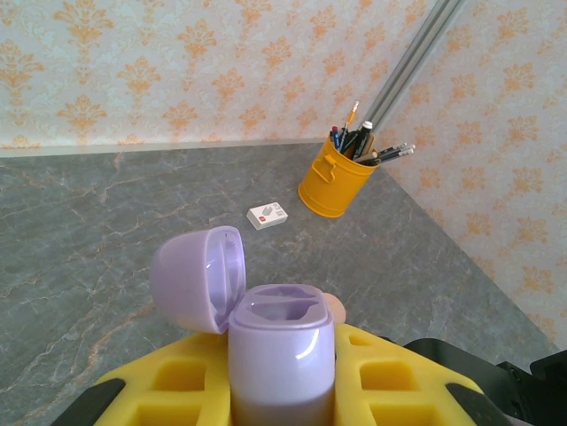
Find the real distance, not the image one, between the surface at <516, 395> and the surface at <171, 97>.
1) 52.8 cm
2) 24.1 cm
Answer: 1
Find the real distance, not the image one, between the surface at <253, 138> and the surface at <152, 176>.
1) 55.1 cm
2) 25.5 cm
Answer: 2
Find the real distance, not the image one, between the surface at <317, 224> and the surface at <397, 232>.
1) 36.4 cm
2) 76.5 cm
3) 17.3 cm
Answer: 3
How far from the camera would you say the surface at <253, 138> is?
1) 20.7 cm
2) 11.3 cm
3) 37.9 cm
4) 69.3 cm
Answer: 4
